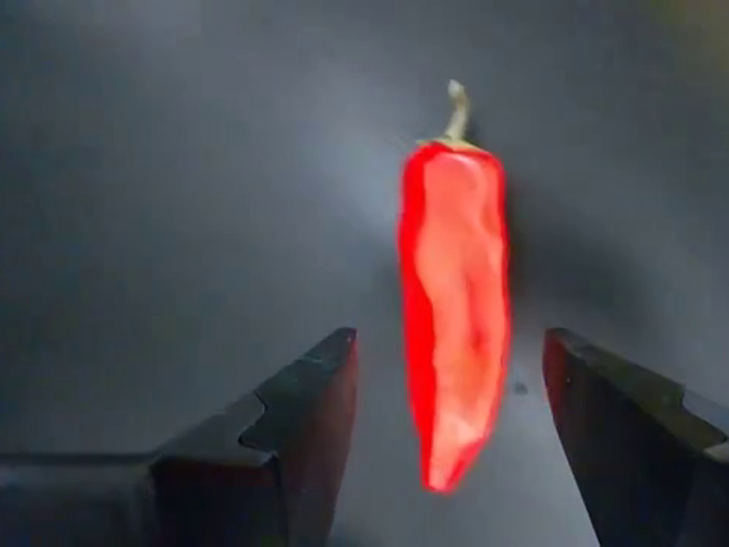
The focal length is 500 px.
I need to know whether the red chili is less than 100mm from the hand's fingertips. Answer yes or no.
yes

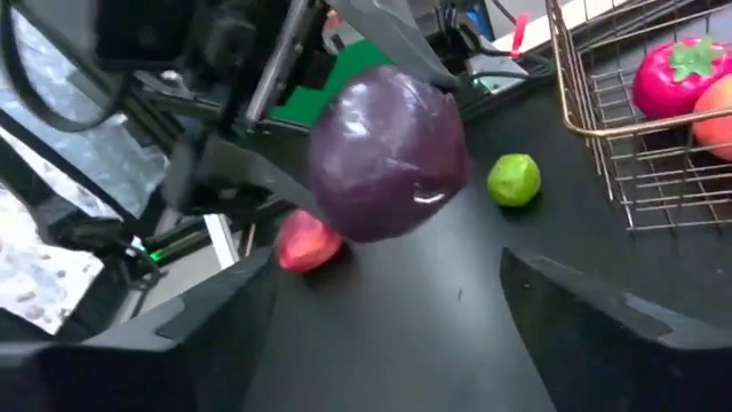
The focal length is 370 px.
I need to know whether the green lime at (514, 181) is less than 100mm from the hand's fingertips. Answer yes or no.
no

